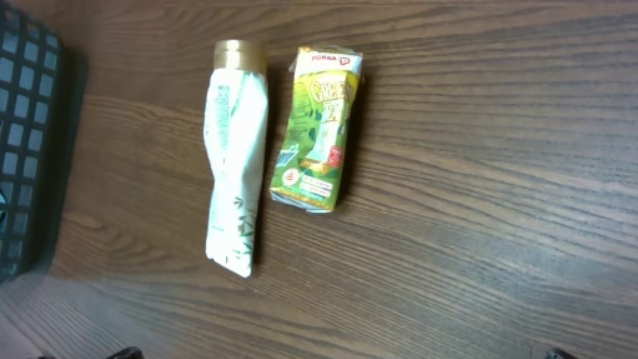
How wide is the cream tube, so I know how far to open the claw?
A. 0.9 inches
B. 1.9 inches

B. 1.9 inches

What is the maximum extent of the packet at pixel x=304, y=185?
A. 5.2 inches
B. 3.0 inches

A. 5.2 inches

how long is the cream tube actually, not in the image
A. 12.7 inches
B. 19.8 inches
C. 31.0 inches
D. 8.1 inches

D. 8.1 inches

